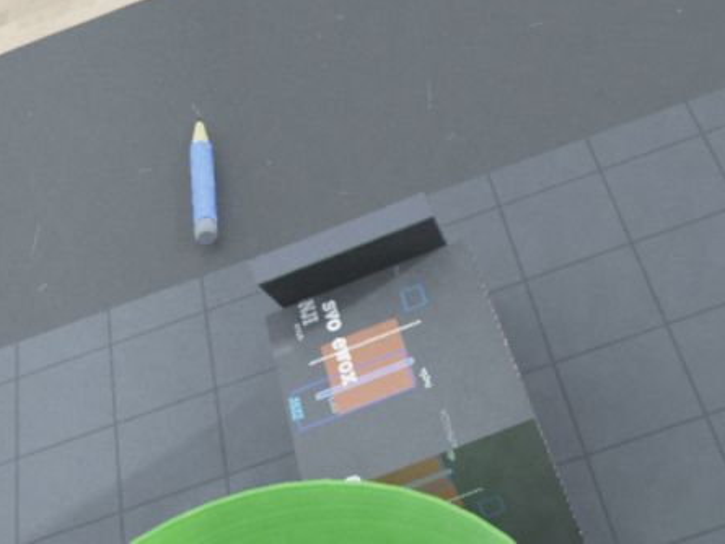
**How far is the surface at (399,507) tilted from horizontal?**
roughly 90 deg

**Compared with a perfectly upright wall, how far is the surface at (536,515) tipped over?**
roughly 0 deg

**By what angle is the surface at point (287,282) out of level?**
roughly 62 deg

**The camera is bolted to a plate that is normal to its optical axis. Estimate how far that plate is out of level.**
roughly 45 deg

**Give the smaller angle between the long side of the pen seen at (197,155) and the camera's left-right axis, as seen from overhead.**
roughly 83 deg

